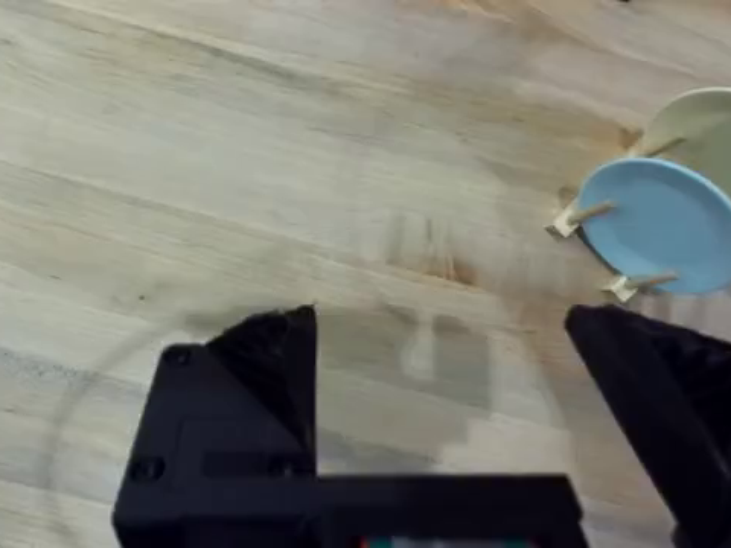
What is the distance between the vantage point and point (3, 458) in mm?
386

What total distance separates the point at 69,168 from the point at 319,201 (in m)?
0.199

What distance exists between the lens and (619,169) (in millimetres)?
396

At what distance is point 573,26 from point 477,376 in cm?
31.0

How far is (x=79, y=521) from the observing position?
38.8cm

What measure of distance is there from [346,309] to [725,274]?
258 mm

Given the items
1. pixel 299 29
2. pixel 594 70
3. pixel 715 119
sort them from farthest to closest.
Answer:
pixel 594 70
pixel 299 29
pixel 715 119

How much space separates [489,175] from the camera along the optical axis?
0.467 m

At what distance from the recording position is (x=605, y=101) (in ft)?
1.605

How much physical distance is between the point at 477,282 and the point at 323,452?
0.180 metres

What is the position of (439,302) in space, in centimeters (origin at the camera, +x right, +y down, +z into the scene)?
(5.8, 2.2, 44.7)

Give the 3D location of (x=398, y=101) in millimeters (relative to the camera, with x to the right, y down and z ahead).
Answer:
(26, -143, 465)

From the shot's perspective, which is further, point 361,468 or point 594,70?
point 594,70

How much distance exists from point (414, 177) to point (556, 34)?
0.586 ft

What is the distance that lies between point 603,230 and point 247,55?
0.316 m

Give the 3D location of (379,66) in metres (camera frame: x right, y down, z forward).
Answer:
(0.011, -0.173, 0.466)

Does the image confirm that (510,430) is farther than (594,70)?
No

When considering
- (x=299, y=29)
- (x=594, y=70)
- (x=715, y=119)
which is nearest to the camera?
(x=715, y=119)

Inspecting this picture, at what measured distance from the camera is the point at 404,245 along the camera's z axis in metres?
0.449

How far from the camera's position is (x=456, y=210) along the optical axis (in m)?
0.459

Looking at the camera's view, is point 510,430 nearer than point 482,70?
Yes

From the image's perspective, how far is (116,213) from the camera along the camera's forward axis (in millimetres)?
421

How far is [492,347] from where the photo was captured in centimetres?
44.8
